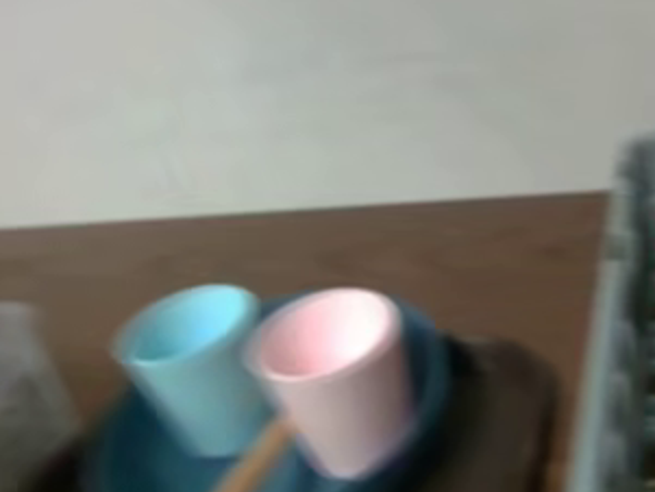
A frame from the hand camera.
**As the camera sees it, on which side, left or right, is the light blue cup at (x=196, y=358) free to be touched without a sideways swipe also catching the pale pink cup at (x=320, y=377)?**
Left

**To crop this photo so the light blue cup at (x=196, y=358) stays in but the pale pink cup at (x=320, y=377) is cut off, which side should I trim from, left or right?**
Right

